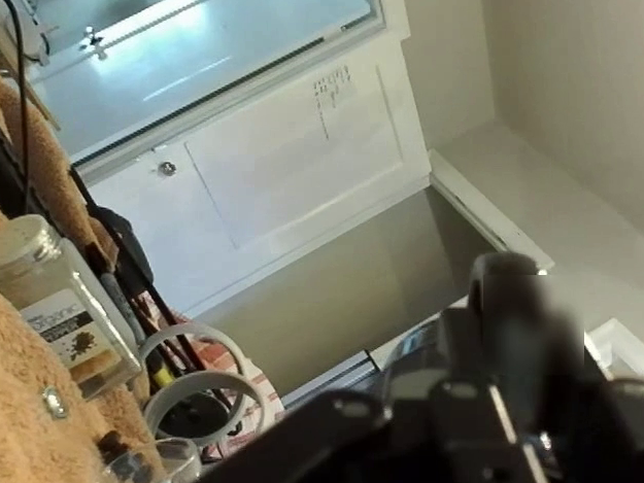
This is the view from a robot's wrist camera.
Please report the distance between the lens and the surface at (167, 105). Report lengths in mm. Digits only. 3752
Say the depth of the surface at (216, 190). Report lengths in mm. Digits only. 3950
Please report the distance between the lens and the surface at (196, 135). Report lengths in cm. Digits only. 378.2
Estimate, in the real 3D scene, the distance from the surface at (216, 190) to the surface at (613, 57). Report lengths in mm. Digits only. 2004
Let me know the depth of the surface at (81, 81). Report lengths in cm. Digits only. 402.9
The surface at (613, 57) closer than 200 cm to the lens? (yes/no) no
